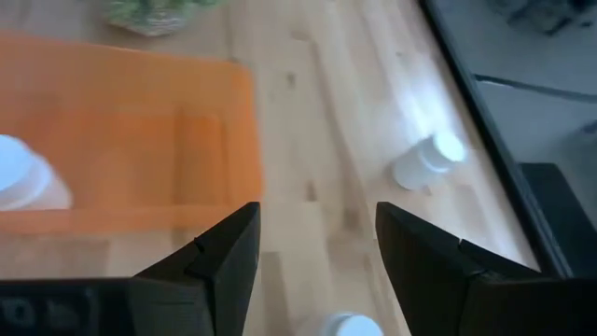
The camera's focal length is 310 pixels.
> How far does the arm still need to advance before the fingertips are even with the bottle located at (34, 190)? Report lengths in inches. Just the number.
2.5
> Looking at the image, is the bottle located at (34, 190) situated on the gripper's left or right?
left
